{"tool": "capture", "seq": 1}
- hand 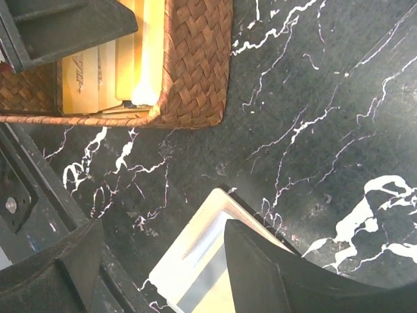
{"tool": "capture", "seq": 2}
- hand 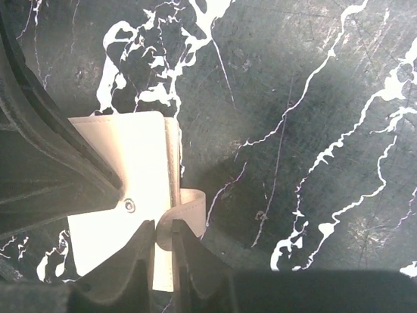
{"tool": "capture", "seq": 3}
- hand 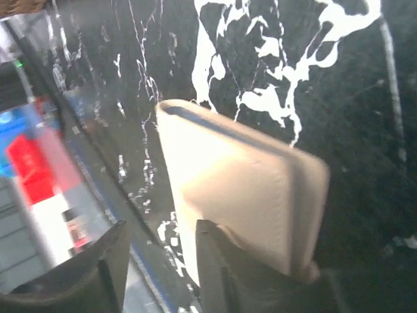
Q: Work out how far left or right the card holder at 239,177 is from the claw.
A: Right: 3.2 cm
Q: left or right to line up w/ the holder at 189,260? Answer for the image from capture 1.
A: Right
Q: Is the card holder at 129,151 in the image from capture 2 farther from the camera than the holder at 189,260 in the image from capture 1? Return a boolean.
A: False
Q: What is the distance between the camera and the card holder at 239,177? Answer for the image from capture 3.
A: 11.0 cm
